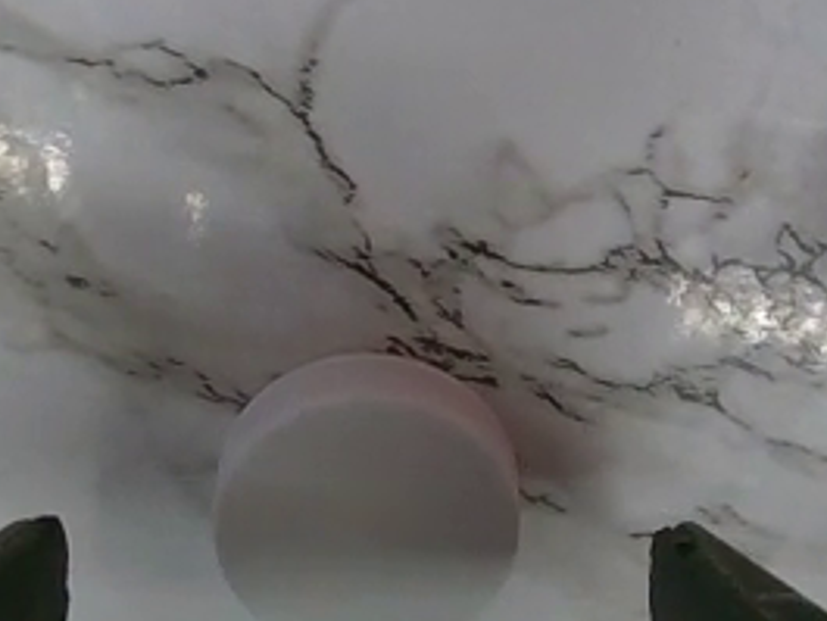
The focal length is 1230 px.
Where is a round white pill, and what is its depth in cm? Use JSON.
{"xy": [366, 497], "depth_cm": 15.2}
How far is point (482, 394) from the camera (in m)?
0.159
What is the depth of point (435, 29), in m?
0.139
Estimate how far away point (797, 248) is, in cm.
15.1
